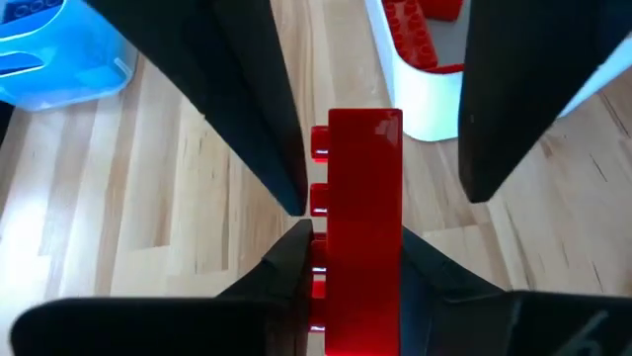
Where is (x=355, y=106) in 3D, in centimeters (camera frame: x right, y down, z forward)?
(2.8, -5.6, 24.1)

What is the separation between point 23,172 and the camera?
0.914ft

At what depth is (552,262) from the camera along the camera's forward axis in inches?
7.06

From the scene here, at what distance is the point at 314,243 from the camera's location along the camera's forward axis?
0.287 feet

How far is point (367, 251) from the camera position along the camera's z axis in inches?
3.15

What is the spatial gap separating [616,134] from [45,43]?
0.398 m

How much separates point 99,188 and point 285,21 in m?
0.212

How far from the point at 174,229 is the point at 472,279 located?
21.4 cm

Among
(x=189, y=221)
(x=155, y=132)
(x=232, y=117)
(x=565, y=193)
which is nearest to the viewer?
(x=232, y=117)

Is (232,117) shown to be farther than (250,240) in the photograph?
No

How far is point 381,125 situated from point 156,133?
241 millimetres

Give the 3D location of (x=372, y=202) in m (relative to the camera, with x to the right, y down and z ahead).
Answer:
(0.014, 0.005, 0.081)

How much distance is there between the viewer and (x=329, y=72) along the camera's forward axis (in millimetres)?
257

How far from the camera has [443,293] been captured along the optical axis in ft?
0.199

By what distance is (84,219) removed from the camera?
248 millimetres

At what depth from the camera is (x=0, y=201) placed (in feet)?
0.888

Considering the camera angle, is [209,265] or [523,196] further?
[209,265]

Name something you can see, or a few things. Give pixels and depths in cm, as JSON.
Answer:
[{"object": "small red studded plastic brick", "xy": [364, 227], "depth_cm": 8.1}]
